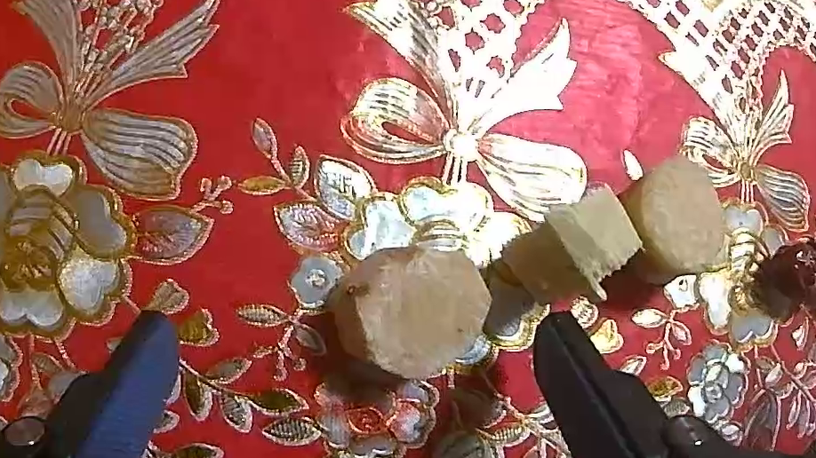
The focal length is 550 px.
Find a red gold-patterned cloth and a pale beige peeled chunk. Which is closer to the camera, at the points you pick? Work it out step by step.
Red gold-patterned cloth: at (13, 92), depth ≈ 13.5 cm
Pale beige peeled chunk: at (408, 309), depth ≈ 11.1 cm
Comparison: 11.1 < 13.5
Closer: pale beige peeled chunk
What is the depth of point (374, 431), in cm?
12.1
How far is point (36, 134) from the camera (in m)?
0.132
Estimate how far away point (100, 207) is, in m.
0.129
